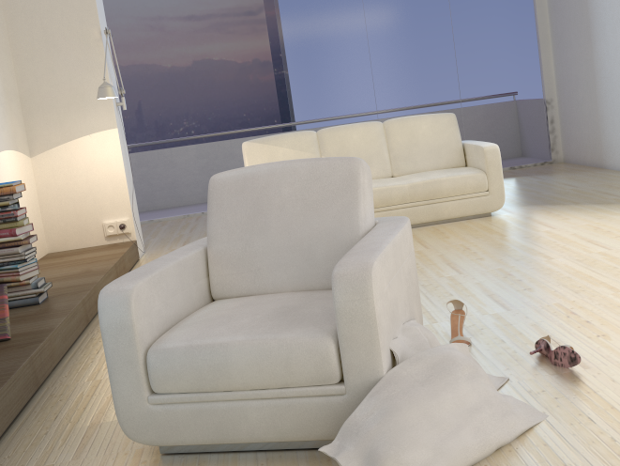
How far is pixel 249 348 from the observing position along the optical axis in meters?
2.58

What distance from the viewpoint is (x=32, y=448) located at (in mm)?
3016

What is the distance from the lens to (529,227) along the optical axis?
5826 millimetres

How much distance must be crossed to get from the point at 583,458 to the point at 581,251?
9.03 ft

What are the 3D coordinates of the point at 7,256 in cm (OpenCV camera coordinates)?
(-168, 13, 474)

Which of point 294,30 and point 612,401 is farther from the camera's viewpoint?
point 294,30

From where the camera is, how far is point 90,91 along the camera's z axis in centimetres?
675

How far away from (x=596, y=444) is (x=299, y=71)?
7533mm

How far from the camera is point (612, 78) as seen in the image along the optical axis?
8045 mm

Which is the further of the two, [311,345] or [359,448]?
[311,345]

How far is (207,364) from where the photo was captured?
2622 millimetres

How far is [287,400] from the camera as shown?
102 inches

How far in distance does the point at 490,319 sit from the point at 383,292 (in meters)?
1.32

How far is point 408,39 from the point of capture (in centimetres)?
944

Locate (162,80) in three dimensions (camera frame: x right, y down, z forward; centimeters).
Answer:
(-256, -266, 1460)

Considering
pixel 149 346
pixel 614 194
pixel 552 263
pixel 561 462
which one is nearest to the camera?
pixel 561 462

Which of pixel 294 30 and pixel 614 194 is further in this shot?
pixel 294 30

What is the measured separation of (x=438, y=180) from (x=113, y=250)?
2.58 meters

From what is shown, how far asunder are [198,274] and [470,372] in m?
1.12

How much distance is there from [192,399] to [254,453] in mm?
258

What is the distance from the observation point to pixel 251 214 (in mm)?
3158

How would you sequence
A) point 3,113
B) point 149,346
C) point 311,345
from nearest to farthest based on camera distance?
point 311,345 < point 149,346 < point 3,113

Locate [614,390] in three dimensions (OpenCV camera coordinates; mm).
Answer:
(1005, 519, 2705)
